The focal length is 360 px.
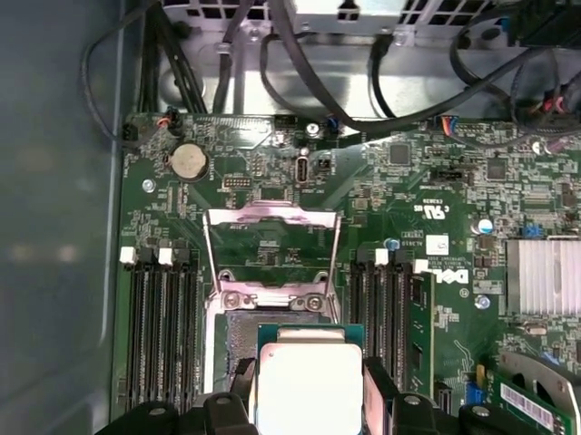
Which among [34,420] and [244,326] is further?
[244,326]

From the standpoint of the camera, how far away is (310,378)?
0.147 m

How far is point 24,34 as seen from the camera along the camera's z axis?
0.136 meters

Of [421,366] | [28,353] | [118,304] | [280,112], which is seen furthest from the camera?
[280,112]

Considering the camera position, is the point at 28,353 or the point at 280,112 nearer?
the point at 28,353

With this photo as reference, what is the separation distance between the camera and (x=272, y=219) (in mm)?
211

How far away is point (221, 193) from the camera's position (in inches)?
8.35

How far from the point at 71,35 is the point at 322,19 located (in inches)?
4.62

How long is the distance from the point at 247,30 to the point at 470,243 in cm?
19.2

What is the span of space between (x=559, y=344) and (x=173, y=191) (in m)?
0.244

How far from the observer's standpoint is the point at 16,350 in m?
0.135

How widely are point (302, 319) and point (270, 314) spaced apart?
0.061ft

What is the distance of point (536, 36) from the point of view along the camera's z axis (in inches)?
6.48

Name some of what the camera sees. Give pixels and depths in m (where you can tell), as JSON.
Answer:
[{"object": "open socket", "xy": [273, 317]}, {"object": "cpu", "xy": [309, 373], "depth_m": 0.147}, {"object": "heatsink", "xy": [544, 276], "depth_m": 0.197}]

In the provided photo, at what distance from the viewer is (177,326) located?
0.205 metres

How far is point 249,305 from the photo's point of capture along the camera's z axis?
20.2 cm

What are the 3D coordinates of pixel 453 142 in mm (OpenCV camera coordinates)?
(99, -48, 215)

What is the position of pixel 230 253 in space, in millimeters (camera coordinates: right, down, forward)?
(-34, 18, 210)
